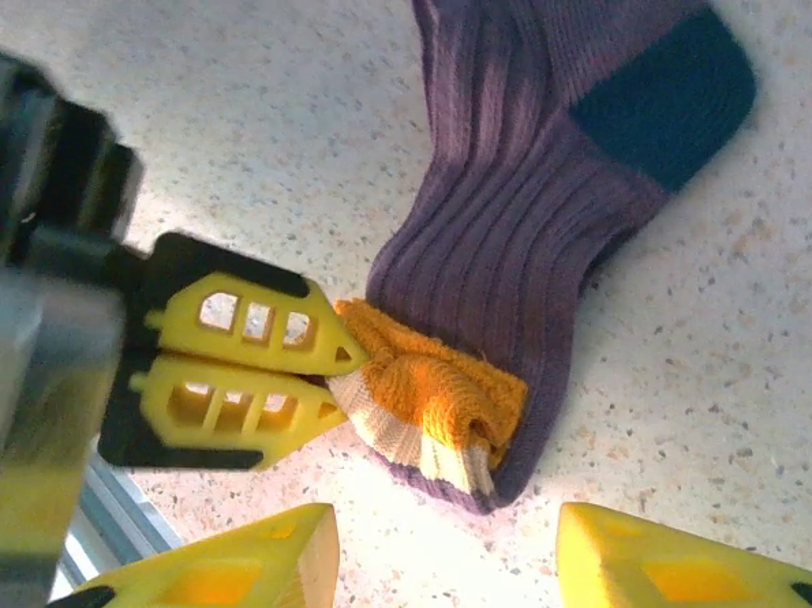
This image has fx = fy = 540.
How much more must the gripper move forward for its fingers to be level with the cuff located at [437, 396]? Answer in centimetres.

approximately 5.4 cm

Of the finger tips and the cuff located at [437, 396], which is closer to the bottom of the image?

the finger tips

